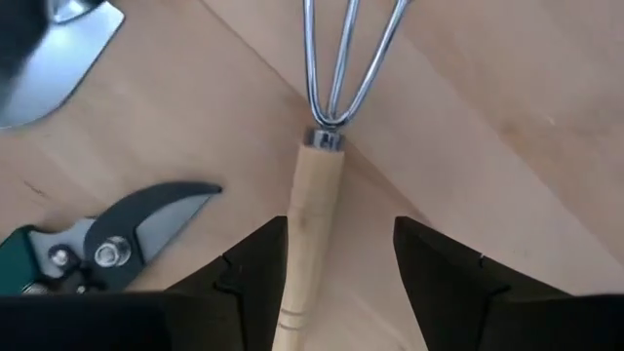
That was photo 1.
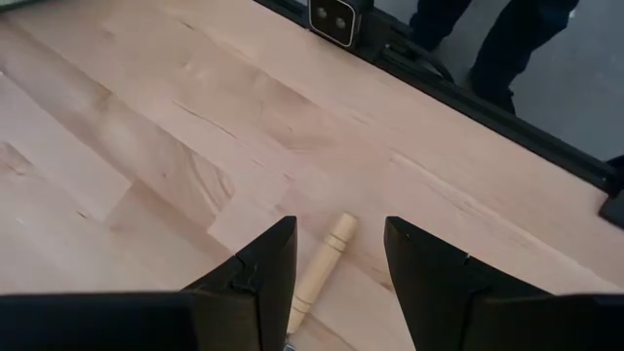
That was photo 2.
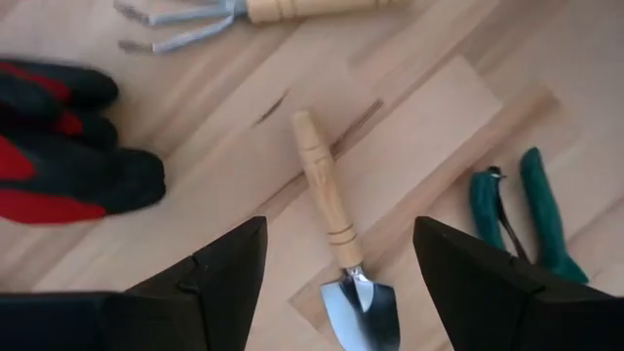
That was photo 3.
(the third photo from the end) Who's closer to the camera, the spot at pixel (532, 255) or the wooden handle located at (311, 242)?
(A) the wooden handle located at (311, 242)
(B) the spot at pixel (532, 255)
(A) the wooden handle located at (311, 242)
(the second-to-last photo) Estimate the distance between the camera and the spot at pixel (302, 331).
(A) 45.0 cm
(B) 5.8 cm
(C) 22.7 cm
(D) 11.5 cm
(C) 22.7 cm
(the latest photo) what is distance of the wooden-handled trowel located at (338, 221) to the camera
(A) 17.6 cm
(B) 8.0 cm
(A) 17.6 cm
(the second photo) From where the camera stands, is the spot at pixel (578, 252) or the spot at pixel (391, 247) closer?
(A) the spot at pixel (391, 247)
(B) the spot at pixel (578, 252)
(A) the spot at pixel (391, 247)
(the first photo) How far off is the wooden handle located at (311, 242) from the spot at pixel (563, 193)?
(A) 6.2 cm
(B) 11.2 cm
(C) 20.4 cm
(B) 11.2 cm
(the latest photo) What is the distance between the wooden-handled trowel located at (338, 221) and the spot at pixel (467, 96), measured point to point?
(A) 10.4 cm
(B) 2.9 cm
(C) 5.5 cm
(A) 10.4 cm
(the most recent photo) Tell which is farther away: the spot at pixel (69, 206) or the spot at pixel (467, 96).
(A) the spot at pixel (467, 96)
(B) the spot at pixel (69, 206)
(A) the spot at pixel (467, 96)
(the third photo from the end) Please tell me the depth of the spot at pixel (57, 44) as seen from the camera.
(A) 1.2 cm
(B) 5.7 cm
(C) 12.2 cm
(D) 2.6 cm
(C) 12.2 cm
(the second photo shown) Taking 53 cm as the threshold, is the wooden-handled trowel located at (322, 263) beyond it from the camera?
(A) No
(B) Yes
(A) No
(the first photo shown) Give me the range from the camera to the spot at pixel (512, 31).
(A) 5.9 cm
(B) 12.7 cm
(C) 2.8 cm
(B) 12.7 cm
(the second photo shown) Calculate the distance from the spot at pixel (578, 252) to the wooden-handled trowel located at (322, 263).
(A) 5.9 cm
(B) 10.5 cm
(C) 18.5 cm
(C) 18.5 cm
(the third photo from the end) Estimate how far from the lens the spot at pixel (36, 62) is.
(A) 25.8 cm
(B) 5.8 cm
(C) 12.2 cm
(C) 12.2 cm
